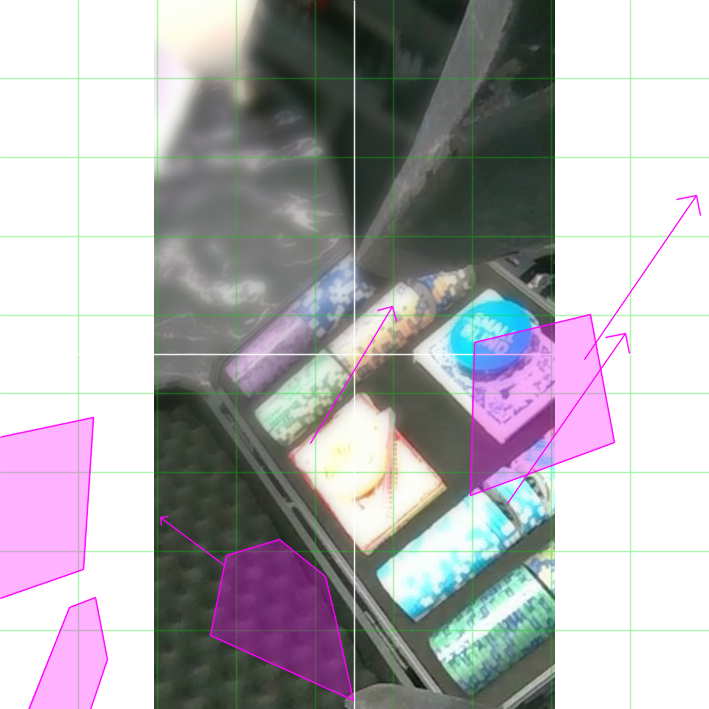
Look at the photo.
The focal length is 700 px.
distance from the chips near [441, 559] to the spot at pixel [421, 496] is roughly 4.4 centimetres
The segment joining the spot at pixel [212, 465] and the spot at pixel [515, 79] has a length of 43.9 centimetres.
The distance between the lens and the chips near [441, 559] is 38.5 centimetres.
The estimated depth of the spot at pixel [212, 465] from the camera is 49.2 centimetres.
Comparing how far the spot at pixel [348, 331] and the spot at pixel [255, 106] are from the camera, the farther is the spot at pixel [255, 106].
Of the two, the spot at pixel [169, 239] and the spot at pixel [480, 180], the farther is the spot at pixel [169, 239].
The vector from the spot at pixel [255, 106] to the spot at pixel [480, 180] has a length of 71.5 centimetres.
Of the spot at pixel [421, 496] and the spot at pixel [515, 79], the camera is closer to the spot at pixel [515, 79].
